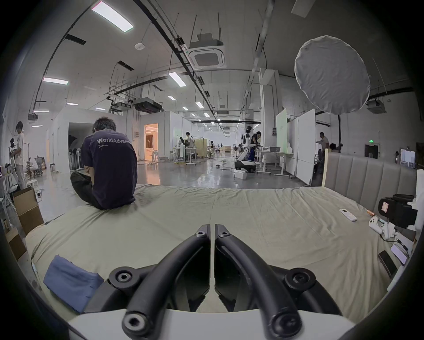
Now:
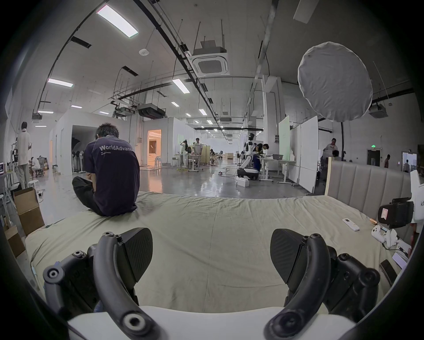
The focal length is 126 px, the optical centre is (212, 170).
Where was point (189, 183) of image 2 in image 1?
[187, 176]
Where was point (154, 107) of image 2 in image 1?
[151, 101]
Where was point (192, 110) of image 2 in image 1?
[188, 104]
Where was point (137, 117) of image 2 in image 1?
[133, 111]
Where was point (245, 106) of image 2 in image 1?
[243, 99]
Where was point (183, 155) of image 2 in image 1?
[180, 149]
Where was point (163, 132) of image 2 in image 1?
[160, 126]
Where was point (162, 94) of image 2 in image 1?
[159, 88]
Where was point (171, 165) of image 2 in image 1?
[169, 158]
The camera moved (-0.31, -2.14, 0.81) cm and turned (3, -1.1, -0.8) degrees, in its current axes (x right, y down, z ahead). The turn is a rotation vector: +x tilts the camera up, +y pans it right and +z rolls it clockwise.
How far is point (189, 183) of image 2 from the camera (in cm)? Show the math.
Same point in image 1: (187, 176)
Lens distortion: small
With the camera's turn undone = (187, 176) rotated by (-3, 1.1, 0.8) degrees = (189, 182)
Parallax in y = 182 - 183 = -1 px, too small to triangulate
Depth by eye ≈ 369.5 cm
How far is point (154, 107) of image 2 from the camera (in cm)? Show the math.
Same point in image 1: (151, 101)
Lens distortion: too large to triangulate
Depth by eye ≈ 594.9 cm
